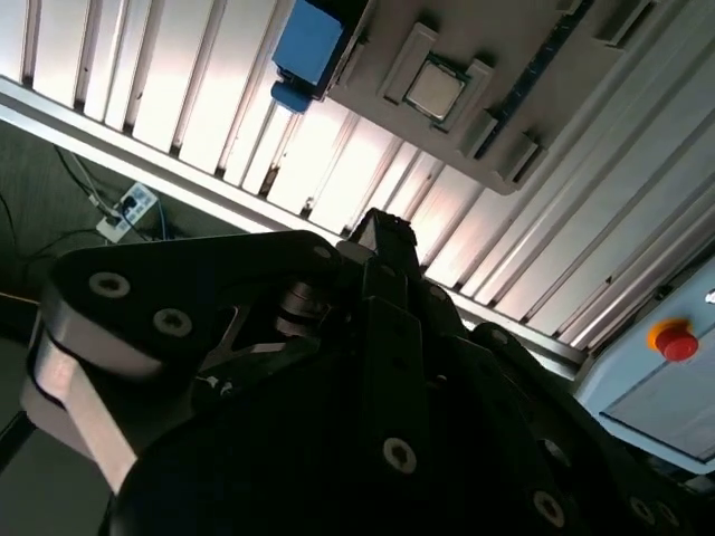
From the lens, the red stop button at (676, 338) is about 37.2 cm away.
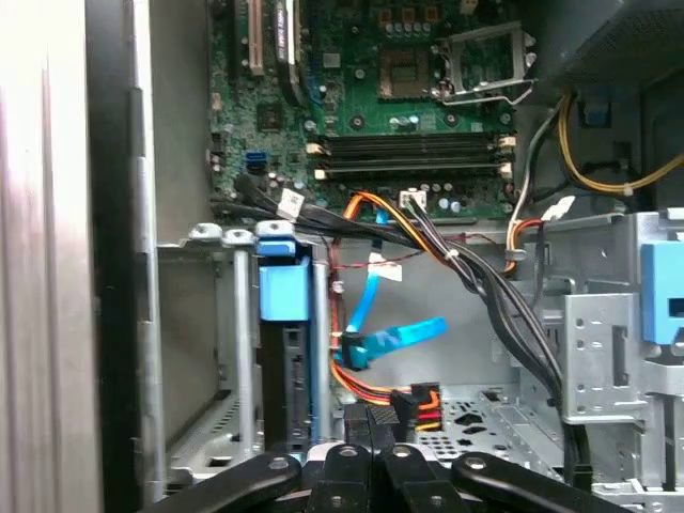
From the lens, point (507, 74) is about 32.4 cm away.
